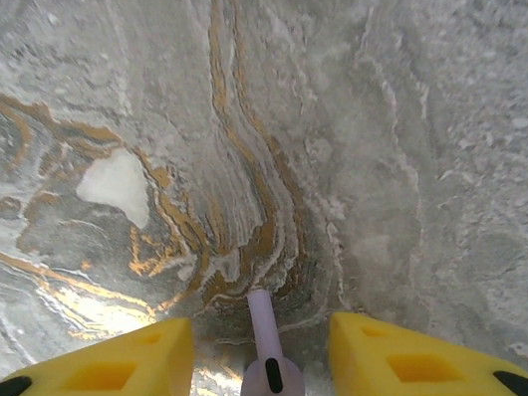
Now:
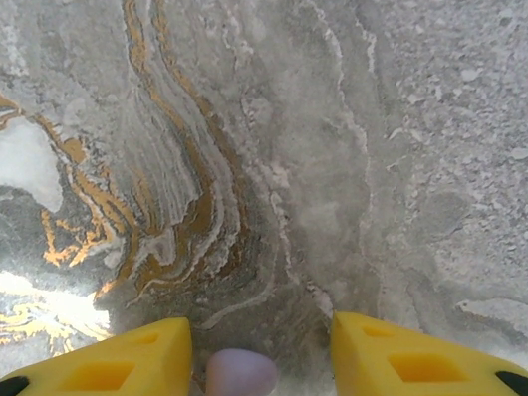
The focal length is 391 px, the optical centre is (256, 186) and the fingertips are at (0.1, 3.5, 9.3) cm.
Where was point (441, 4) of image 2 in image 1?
[492, 59]
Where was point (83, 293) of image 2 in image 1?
[158, 301]
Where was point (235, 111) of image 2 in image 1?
[299, 150]
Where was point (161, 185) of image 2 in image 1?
[231, 211]
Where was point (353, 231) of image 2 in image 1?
[403, 264]
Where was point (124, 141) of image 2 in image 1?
[202, 171]
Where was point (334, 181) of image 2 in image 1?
[386, 216]
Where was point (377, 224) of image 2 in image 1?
[427, 259]
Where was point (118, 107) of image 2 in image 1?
[200, 143]
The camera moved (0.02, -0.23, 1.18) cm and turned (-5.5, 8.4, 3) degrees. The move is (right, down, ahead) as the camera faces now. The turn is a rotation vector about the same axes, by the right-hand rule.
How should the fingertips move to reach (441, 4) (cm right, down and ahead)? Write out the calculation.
Match in image 1: (492, 59)
Lens distortion: small
Corrected for the turn = (492, 59) rotated by (5.5, -8.4, -3) degrees = (419, 17)
Disparity in x = 419 - 441 = -22 px
Pixels from centre = 419 - 256 = 163 px
Depth = (focal length * move right - pixels from centre * move ahead) / disparity = (391 * 0.02 - 163 * 1.18) / (-22) = (7.82 - 192.34) / (-22) = -184.52 / (-22) = 8.4 cm
Right of the camera = (x - centre x) * depth / focal length = (441 - 256) * 8.4 / 391 = 4.0 cm
Down from the camera = (y - centre y) * depth / focal length = (4 - 186) * 8.4 / 391 = -3.9 cm
From the fingertips = (right, down, depth) - fingertips = (4.0, -3.9, 8.4) - (0.1, 3.5, 9.3) = (3.9, -7.4, -0.9) cm
Between the fingers? no
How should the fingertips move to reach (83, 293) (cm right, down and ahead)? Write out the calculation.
Match in image 1: (158, 301)
Lens distortion: small
Corrected for the turn = (158, 301) rotated by (5.5, -8.4, -3) degrees = (103, 272)
Disparity in y = 272 - 293 = -21 px
Pixels from centre = 272 - 186 = 86 px
Depth = (focal length * move down - pixels from centre * move ahead) / disparity = (391 * (-0.23) - 86 * 1.18) / (-21) = (-89.93 - 101.48) / (-21) = -191.41 / (-21) = 9.1 cm
Right of the camera = (x - centre x) * depth / focal length = (83 - 256) * 9.1 / 391 = -4.0 cm
Down from the camera = (y - centre y) * depth / focal length = (293 - 186) * 9.1 / 391 = 2.5 cm
From the fingertips = (right, down, depth) - fingertips = (-4.0, 2.5, 9.1) - (0.1, 3.5, 9.3) = (-4.1, -1.0, -0.2) cm
Between the fingers? maybe
